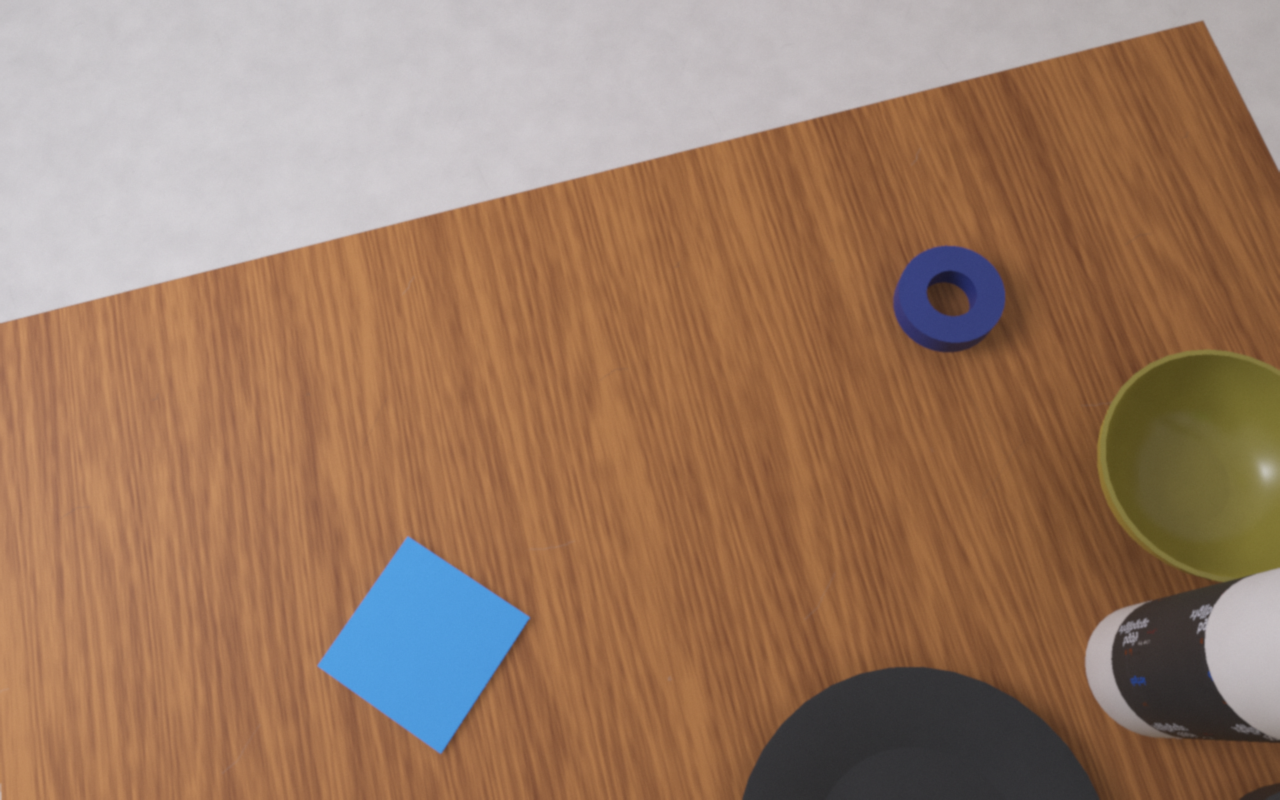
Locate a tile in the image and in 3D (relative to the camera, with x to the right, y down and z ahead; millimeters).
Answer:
[424,644], at (-133, 150, 630)

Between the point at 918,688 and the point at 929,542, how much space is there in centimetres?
9.0

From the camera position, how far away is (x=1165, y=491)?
0.633 metres

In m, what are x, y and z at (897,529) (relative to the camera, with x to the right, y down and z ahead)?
(0.160, 0.081, 0.639)

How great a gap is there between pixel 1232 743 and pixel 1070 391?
8.84 inches

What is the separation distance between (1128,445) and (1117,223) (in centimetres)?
15.8

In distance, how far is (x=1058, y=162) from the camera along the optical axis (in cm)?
70.7

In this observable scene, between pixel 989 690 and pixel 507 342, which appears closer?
pixel 989 690

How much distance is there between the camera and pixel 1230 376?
2.030ft

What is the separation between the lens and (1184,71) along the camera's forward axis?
723mm

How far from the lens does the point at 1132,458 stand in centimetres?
63.9

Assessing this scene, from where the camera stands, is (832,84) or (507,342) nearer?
(507,342)

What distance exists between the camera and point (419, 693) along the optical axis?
2.040 feet

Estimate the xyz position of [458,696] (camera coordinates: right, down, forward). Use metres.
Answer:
(-0.110, 0.179, 0.620)

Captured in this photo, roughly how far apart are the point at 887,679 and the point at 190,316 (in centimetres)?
51.7

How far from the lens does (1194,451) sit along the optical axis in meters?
0.639

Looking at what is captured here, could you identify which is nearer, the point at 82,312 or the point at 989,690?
the point at 989,690

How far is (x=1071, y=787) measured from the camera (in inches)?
22.72
